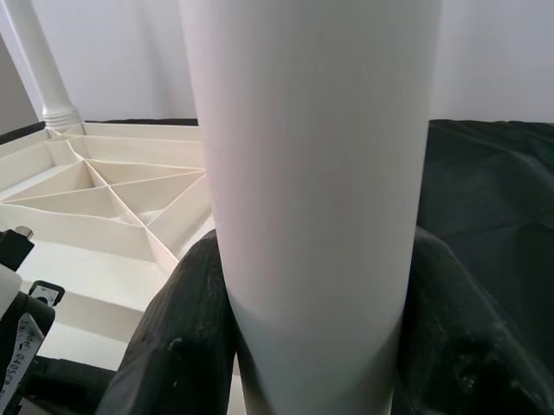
how far away is pixel [353, 394] from the camera in this shot
Give it in inches. Leave out the unit. 2.5
How far back from the lens is pixel [332, 329], in inches? Leave out the unit. 2.2
From the camera, how far is pixel [299, 271], in inches? Leave out the unit. 2.1
If I'm looking through this camera, how far away is pixel [422, 322], in inches? Leave out the unit. 2.4
Distance from pixel [353, 394] to pixel [299, 271], in inches? Leave out the unit. 1.2
Does pixel [392, 364] fall at a range of less than 1 inch from the camera? Return a boolean. False
Quick one: depth of pixel [209, 263], in inches? Leave out the unit. 2.6
